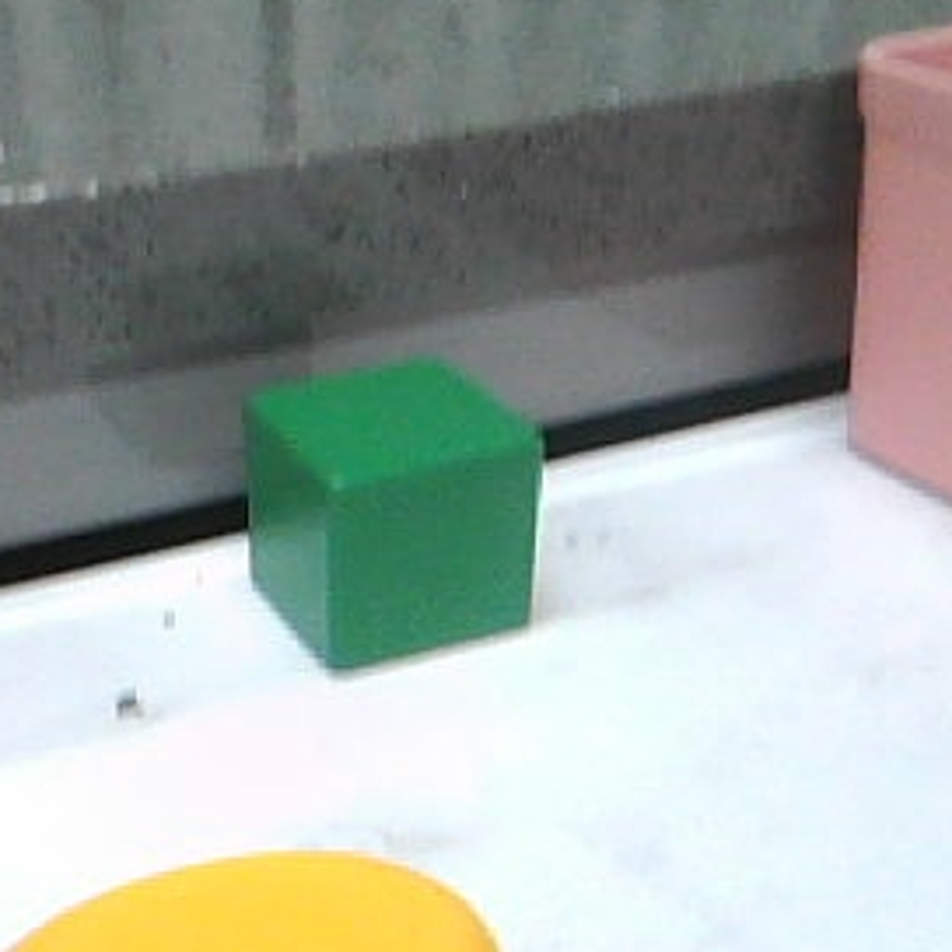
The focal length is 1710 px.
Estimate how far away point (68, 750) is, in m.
0.347
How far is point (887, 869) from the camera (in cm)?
30.8
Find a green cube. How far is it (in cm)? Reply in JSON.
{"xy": [393, 477], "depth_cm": 34.5}
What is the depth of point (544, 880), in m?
0.309
